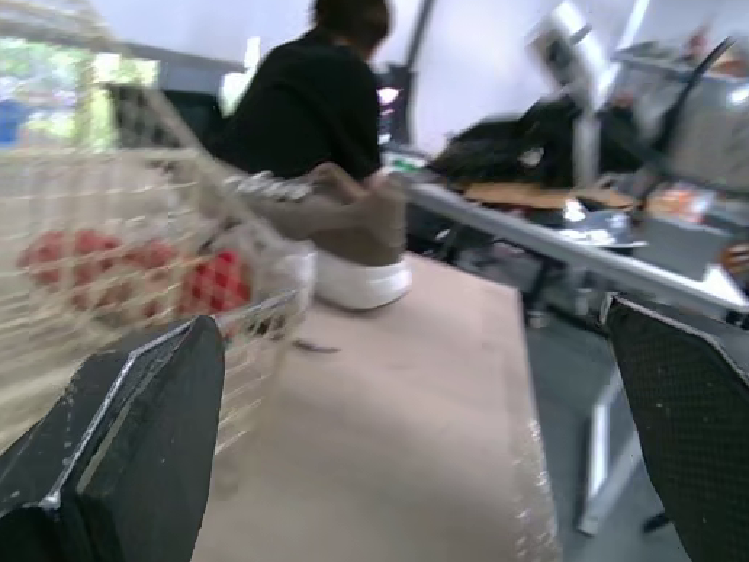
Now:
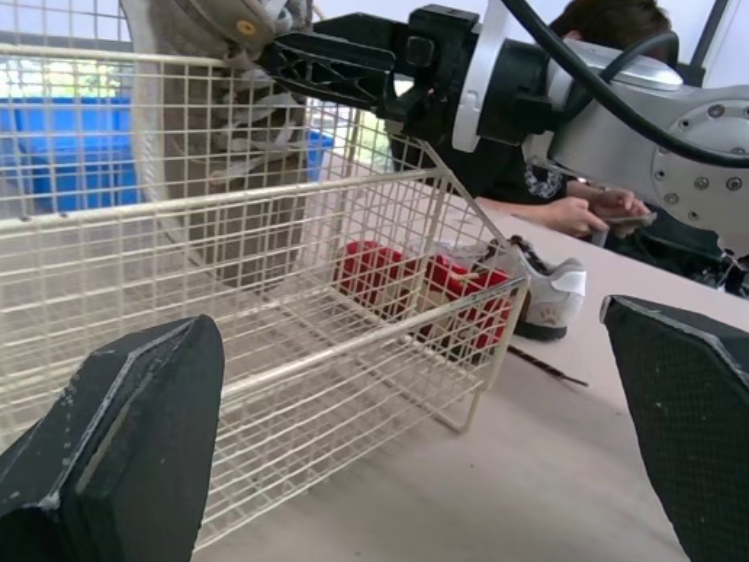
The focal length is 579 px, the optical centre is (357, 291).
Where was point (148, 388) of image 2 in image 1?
on the gripper
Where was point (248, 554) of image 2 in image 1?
out of view
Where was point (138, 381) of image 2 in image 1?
on the gripper
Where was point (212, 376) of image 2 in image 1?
on the gripper
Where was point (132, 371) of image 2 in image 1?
on the gripper
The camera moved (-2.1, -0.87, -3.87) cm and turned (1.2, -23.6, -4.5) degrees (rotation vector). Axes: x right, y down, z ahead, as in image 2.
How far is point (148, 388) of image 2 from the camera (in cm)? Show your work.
In image 1: it moves with the camera, so can't triangulate
Depth by eye: about 6.7 cm
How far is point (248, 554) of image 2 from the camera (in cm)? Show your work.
In image 1: out of view, so can't triangulate
Depth by eye: about 23.2 cm
